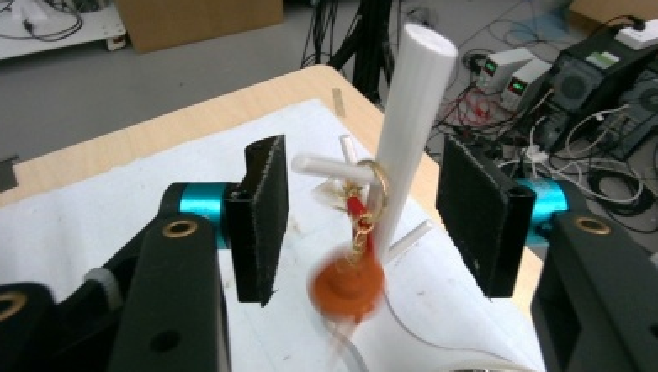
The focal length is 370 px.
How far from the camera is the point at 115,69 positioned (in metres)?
1.608

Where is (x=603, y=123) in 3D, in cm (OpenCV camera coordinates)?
(101.3, -23.0, 132.4)

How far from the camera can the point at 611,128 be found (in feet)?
4.354

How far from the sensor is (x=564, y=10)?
7.135 ft

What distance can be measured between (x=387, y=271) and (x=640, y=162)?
154.1cm

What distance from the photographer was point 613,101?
1283mm

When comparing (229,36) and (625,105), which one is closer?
(625,105)

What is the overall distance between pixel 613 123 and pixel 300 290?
4.893 ft

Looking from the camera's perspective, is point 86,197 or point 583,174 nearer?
point 86,197

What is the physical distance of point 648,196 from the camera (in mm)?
1259

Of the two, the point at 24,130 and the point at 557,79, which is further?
the point at 24,130

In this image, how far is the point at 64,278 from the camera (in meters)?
0.328

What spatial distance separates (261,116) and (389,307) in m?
0.288

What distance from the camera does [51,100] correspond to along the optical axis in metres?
1.464

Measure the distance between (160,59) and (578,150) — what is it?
180.2cm

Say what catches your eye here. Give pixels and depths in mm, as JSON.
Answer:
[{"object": "orange charm", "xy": [345, 288], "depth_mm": 191}, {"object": "white stand", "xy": [406, 127], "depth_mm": 145}]

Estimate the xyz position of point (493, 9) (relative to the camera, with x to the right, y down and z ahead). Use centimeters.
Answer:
(98.2, -105.2, 214.5)

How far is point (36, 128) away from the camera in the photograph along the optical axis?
1.365 m
